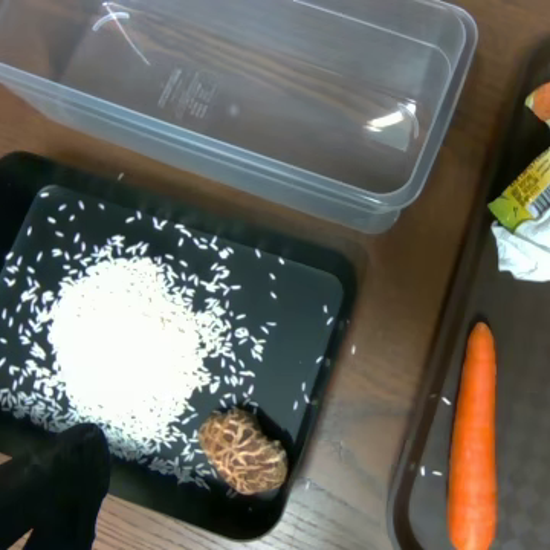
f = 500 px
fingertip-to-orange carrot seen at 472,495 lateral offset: right by 0.078 metres
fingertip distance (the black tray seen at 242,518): 0.265 metres
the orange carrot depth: 0.302 metres
